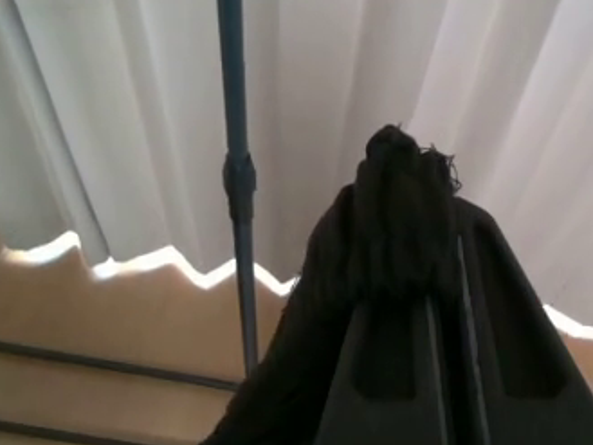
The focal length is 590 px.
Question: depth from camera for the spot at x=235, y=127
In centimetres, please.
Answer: 58 cm

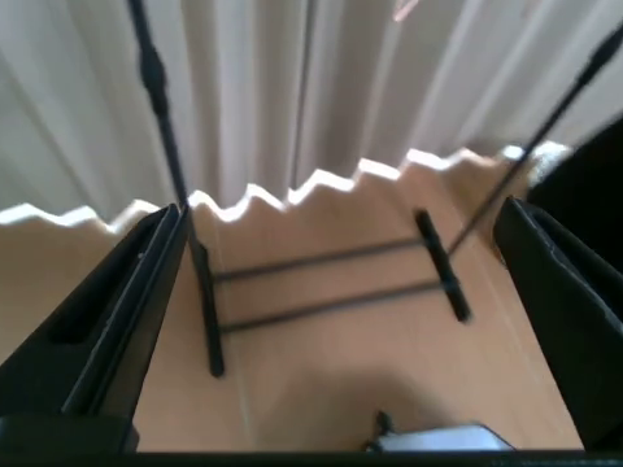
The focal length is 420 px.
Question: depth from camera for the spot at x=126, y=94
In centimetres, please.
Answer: 97 cm

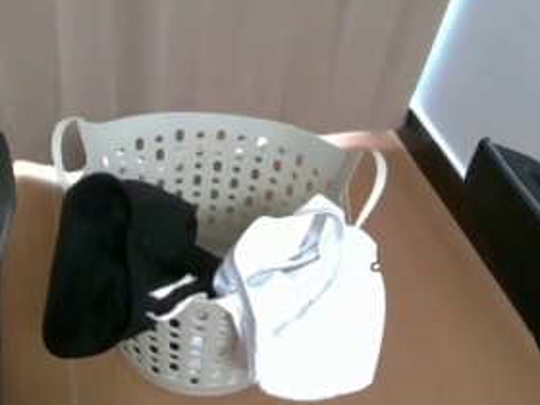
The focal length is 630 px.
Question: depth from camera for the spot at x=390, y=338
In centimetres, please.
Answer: 115 cm

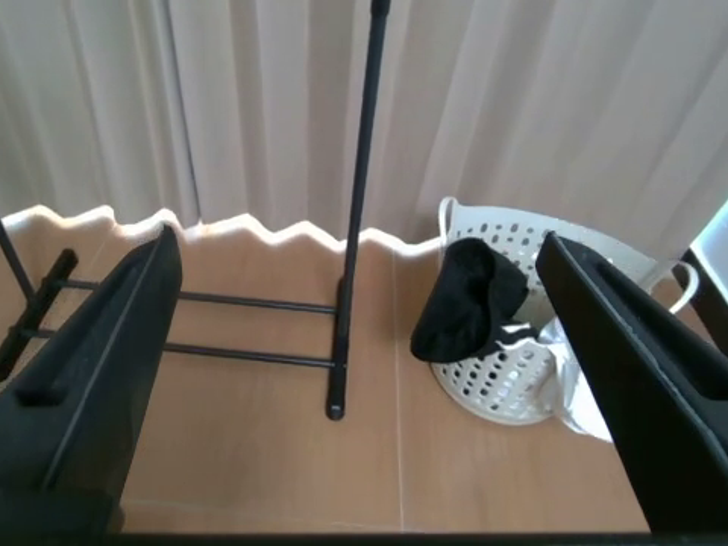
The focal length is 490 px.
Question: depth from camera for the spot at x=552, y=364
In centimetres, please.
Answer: 85 cm

